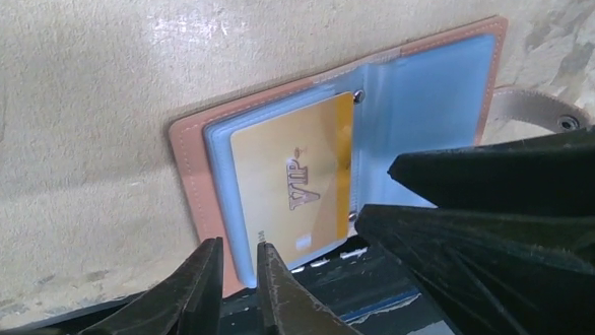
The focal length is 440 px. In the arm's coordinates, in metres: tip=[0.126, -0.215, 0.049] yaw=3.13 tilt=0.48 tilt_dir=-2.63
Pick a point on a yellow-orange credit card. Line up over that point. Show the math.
Yellow-orange credit card: pixel (292, 148)
Going straight down, the gripper lands at: (205, 190)
Offset right in the picture ≈ 0.037 m
Offset up in the picture ≈ 0.013 m
Picture right, in the arm's axes = (cos(yaw), sin(yaw)) = (cos(3.13), sin(3.13)) = (-1.000, 0.012)
Picture up, in the arm's axes = (-sin(yaw), cos(yaw)) = (-0.012, -1.000)
Move = offset right * picture right + offset up * picture up = 0.037 * (-1.000, 0.012) + 0.013 * (-0.012, -1.000) = (-0.037, -0.013) m
Target = tip + move = (0.126, -0.215) + (-0.037, -0.013) = (0.089, -0.228) m
Length of the move = sqrt((-0.037)^2 + (-0.013)^2) = 0.039 m
Lined up before moving (within 0.02 m)? 0.039 >= 0.02, so no
